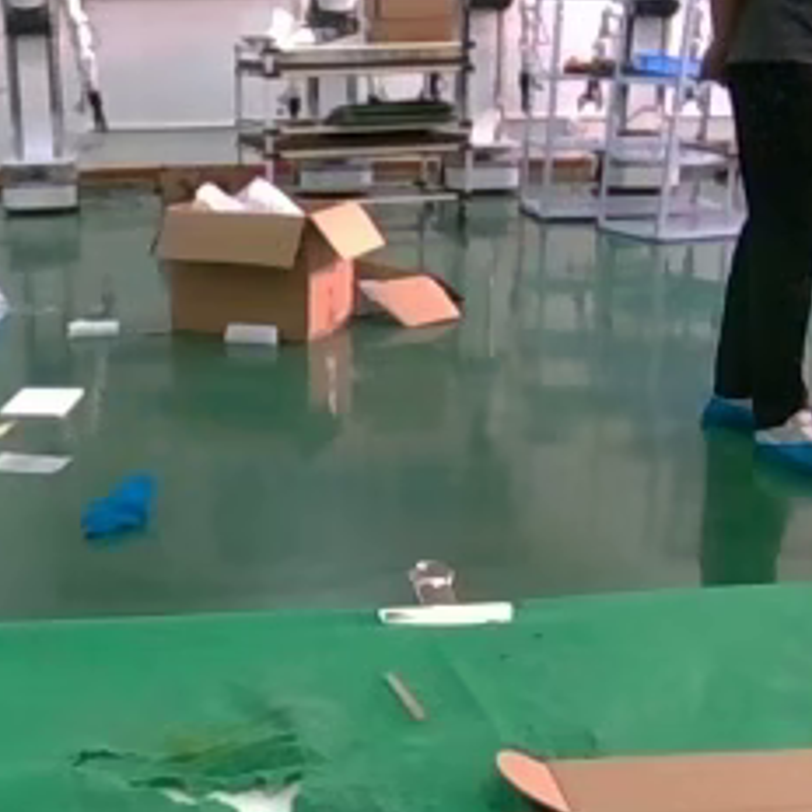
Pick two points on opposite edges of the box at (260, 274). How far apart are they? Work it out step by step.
Real span ~ 52.8 cm
Edge pixels: (170, 276), (352, 272)
Span in the image = sqrt((352 - 170)**2 + (276 - 272)**2) = 182 px
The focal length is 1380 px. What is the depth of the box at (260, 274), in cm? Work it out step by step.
Depth = focal length * real span / span in the image = 1380 * 52.8 / 182 = 400.4 cm
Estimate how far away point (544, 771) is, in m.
0.627
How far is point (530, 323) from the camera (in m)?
4.109
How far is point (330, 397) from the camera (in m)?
3.574
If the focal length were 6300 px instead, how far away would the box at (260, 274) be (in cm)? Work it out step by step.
Depth = focal length * real span / span in the image = 6300 * 52.8 / 182 = 1827.7 cm
